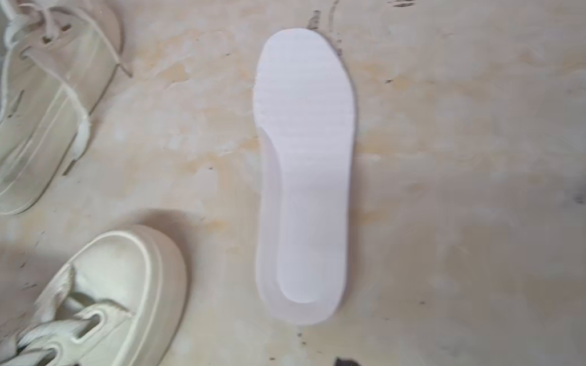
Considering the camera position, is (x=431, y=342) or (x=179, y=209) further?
(x=179, y=209)

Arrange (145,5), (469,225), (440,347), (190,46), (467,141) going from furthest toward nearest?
(145,5) → (190,46) → (467,141) → (469,225) → (440,347)

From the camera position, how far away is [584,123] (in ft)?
0.979

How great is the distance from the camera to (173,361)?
26.0cm

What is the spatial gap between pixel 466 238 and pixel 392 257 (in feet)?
0.147

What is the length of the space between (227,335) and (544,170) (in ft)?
0.746

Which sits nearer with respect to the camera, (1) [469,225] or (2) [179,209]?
(1) [469,225]

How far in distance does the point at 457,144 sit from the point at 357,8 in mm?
154

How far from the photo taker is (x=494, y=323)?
0.253m

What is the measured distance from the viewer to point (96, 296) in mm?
242

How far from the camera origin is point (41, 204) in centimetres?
33.3

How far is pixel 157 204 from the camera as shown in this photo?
0.316 metres

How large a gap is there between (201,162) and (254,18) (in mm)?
161

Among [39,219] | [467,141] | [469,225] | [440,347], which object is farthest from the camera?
[39,219]

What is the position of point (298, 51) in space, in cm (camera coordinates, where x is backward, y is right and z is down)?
(-35.2, 0.2, -11.0)

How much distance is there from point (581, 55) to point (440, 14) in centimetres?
9.7

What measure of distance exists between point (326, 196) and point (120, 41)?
11.53 inches

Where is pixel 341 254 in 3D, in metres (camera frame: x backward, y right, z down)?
(-0.268, 0.029, 0.044)

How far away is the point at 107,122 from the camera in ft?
1.200

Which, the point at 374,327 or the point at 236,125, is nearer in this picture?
the point at 374,327

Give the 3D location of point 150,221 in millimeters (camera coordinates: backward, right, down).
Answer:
(-310, -122, 31)

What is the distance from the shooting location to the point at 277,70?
1.145ft

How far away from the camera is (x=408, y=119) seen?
31.8cm
